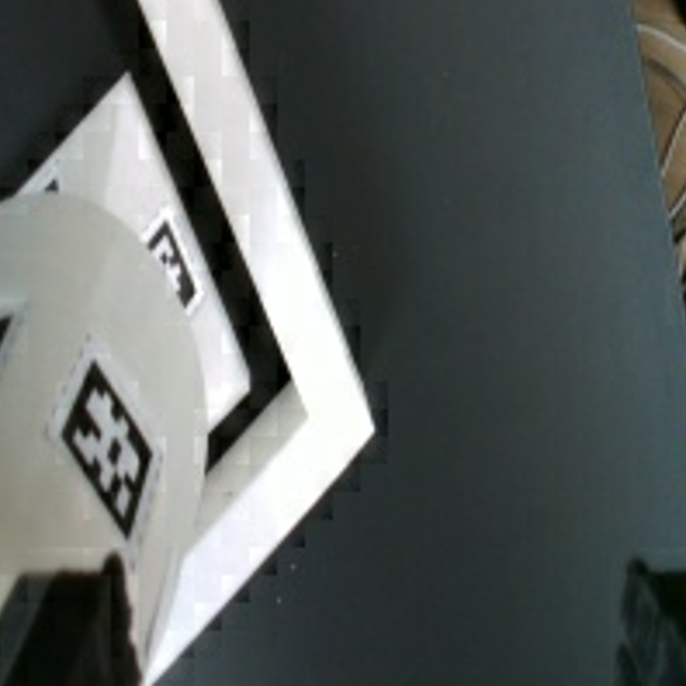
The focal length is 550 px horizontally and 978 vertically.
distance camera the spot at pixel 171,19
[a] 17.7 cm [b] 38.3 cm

[a] 17.7 cm

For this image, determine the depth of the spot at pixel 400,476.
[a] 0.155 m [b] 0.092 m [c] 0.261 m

[c] 0.261 m

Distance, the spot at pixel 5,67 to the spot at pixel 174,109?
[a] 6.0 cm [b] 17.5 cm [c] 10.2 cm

[a] 6.0 cm

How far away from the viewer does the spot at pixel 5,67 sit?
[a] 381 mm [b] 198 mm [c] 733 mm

[b] 198 mm

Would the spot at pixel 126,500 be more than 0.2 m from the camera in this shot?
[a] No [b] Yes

[a] No

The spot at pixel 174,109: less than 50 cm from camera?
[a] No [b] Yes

[b] Yes

